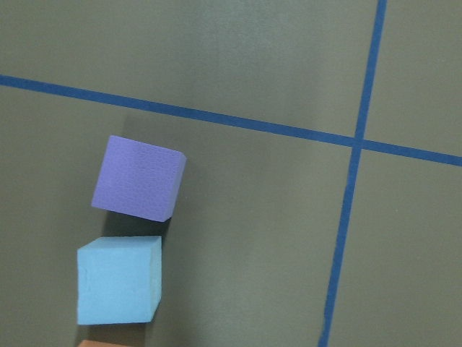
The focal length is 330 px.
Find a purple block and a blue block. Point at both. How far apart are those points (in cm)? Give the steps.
Purple block: pixel (140, 173), depth ≈ 27.4 cm
Blue block: pixel (119, 267), depth ≈ 27.3 cm
Difference in the image plane ≈ 7.9 cm
Depth difference = 27.4 - 27.3 = 0.1 cm
Distance = √(difference in the image plane² + depth difference²) = √(7.9² + 0.1²) = 7.9 cm
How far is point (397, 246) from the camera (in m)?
0.349
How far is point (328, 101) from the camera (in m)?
0.348
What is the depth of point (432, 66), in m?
0.356
